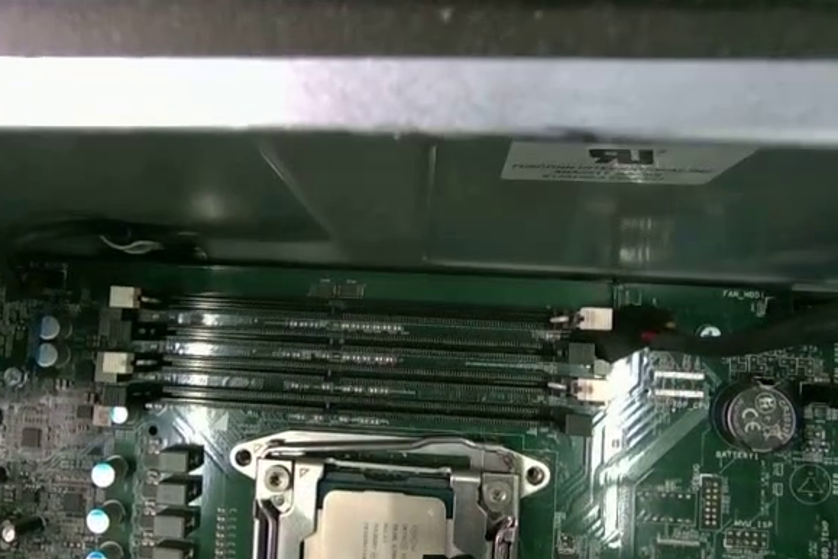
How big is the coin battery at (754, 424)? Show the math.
True size ≈ 2.3 cm
Edges: (754, 377), (754, 452)
Size in pixels = 452 − 377 = 75 px
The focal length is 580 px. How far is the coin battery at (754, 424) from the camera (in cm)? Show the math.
Depth = focal length × true size / size in pixels = 580 × 2.3 / 75 = 17.8 cm
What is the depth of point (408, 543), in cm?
17.6
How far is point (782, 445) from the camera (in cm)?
17.2
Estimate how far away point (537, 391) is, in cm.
18.0
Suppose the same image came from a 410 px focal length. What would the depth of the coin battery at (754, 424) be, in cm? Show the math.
Depth = focal length × true size / size in pixels = 410 × 2.3 / 75 = 12.6 cm
